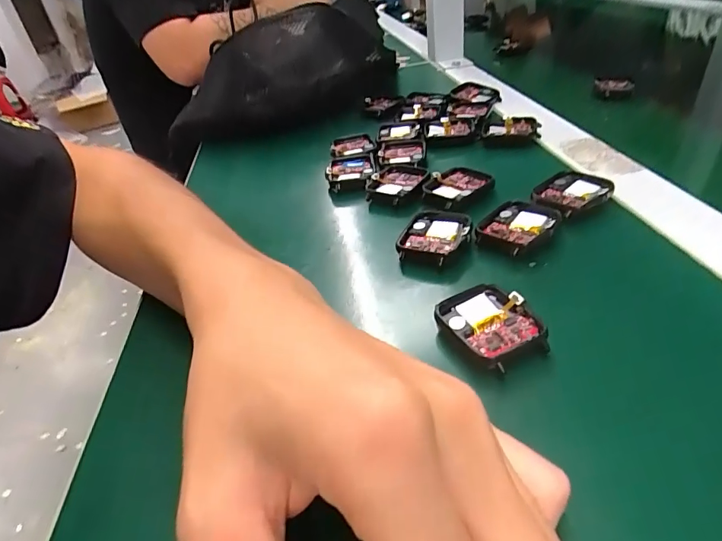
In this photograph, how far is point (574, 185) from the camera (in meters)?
0.290

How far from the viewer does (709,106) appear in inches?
28.37

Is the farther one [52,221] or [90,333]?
[90,333]

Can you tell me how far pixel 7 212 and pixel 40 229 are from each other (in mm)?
21

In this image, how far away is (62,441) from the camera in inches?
44.43

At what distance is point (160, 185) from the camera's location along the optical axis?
0.267 meters

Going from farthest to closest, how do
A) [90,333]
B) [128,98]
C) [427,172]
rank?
[90,333] → [128,98] → [427,172]

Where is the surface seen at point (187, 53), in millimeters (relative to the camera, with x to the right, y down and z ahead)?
(-270, -338, 708)

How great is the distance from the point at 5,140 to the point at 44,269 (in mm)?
76

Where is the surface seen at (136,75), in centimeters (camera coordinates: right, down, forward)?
(-42.6, -37.1, 86.4)

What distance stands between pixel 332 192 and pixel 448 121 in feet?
0.451

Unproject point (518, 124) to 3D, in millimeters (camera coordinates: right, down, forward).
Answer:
(133, -123, 382)

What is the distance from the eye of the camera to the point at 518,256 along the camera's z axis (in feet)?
0.814

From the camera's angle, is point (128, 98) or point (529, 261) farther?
point (128, 98)

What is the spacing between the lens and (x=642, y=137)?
4.286 ft

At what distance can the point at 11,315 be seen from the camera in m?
0.270

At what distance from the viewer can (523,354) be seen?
190 mm

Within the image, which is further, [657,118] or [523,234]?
[657,118]

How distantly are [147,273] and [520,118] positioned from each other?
0.316 meters

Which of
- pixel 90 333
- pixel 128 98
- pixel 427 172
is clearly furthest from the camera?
pixel 90 333

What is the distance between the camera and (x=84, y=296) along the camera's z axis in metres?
1.691

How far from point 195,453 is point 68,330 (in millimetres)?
1616

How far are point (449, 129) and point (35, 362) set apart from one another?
1529 millimetres
